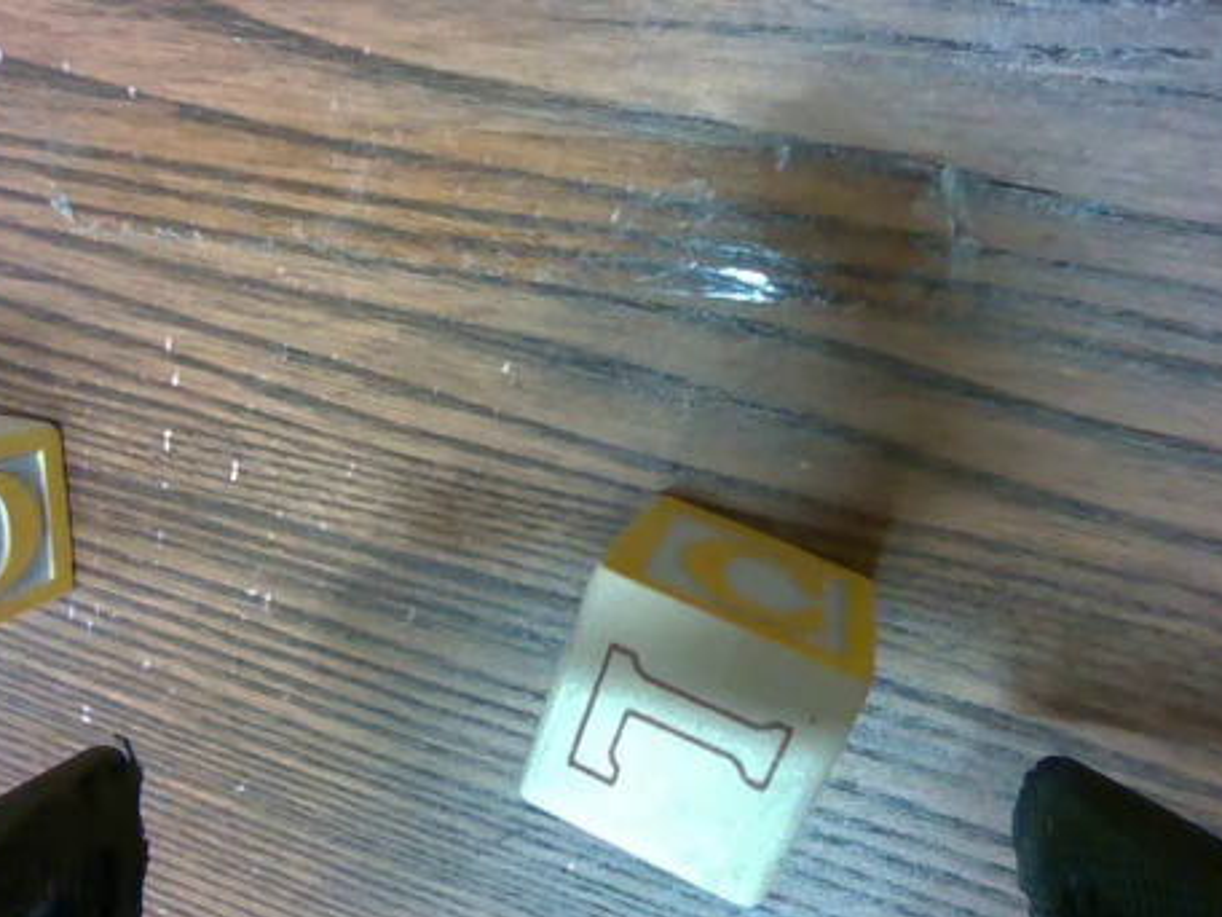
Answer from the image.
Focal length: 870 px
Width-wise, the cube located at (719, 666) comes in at 3 cm.
